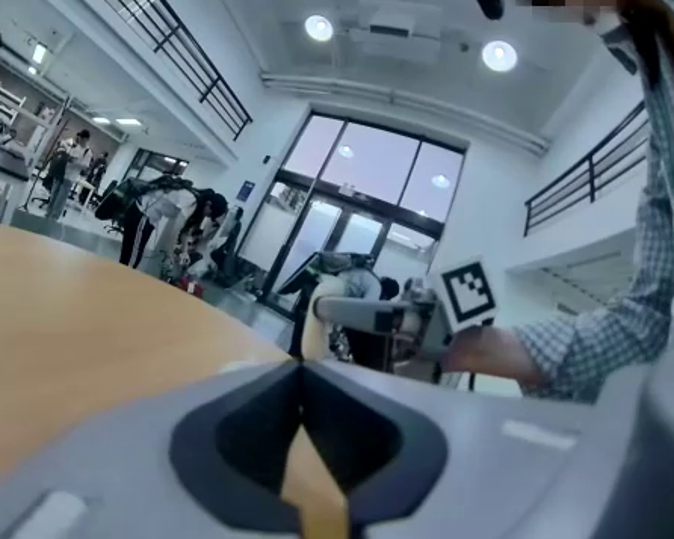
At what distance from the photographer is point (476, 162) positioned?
291.5 centimetres

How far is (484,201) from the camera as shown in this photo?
113.09 inches

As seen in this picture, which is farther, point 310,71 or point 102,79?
point 310,71

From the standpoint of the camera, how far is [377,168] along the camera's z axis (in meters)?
3.348

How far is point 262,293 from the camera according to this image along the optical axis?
127.06 inches

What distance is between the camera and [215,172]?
3135 millimetres

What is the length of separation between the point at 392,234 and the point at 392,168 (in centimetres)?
103.4

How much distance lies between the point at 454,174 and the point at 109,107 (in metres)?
5.619

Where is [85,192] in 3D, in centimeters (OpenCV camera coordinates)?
(-349.0, -105.4, 189.1)

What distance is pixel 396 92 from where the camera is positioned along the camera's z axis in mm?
2874

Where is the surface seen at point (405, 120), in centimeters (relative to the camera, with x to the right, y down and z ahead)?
(113.4, -223.0, 309.1)

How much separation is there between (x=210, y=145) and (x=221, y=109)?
2.039 ft

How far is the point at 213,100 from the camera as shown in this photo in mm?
2586

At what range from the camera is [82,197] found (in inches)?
73.88

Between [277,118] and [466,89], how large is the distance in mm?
2958

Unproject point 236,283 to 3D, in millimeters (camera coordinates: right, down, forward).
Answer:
(-1428, 214, 3056)

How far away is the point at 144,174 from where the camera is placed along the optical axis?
2620 millimetres

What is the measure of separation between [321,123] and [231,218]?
222.1 centimetres

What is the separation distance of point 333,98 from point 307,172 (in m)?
1.367
